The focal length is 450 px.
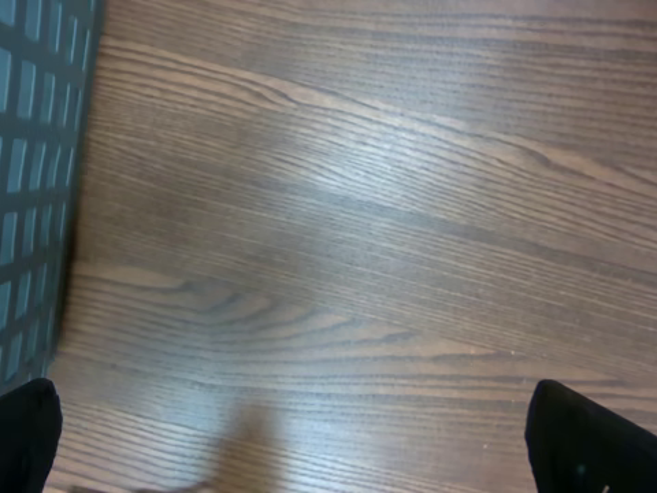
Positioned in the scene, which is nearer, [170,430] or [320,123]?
[320,123]

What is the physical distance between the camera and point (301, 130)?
0.330 m

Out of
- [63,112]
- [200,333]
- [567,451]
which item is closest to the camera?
[567,451]

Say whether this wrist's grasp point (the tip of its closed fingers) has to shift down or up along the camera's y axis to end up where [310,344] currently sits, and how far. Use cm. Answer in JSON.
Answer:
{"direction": "down", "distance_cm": 4.4}

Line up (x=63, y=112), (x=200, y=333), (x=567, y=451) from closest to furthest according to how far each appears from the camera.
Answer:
(x=567, y=451) → (x=63, y=112) → (x=200, y=333)

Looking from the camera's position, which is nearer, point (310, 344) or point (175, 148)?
point (175, 148)

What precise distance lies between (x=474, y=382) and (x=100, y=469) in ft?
1.050

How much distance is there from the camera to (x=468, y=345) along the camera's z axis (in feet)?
1.208

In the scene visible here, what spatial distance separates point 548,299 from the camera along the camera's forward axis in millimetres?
369

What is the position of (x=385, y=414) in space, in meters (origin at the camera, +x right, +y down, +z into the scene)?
(0.046, 0.138, 0.371)

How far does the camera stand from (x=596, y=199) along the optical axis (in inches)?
14.17

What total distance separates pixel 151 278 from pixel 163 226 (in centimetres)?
4.2

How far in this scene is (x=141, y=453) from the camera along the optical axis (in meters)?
0.357

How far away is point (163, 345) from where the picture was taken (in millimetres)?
344

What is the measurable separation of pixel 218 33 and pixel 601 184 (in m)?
0.309

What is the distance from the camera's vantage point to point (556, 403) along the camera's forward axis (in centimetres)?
8.5

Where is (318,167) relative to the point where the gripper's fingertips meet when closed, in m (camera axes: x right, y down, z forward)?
(0.001, -0.093, 0.240)

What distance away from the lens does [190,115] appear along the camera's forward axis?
1.049 feet

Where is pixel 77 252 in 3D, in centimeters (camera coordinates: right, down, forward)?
(-19.5, 0.5, 32.7)

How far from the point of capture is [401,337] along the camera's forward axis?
36.2 centimetres

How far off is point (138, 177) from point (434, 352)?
269 mm

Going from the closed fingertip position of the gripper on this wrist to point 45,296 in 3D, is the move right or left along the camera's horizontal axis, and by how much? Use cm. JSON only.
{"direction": "left", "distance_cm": 18.0}

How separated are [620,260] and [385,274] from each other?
18.6 cm

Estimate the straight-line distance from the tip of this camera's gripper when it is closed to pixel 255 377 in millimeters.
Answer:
275

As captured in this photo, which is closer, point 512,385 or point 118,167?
point 118,167

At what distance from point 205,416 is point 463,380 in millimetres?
213

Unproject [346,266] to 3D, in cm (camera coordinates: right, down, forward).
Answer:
(1.3, 1.5, 34.8)
